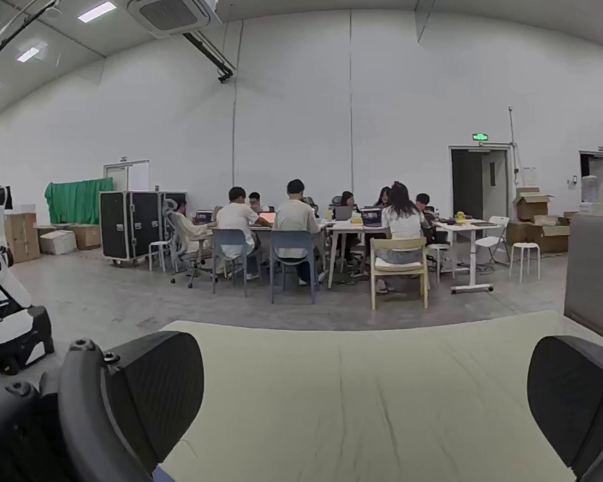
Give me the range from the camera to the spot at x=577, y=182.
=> The depth is 4.87 meters.
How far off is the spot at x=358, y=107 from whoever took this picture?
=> The spot at x=358, y=107 sits about 5.63 meters away.
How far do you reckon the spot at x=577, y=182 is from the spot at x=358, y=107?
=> Around 5.86 meters, point to point.
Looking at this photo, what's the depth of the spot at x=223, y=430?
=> Estimated at 0.73 meters.
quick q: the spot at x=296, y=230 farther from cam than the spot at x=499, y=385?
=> Yes.
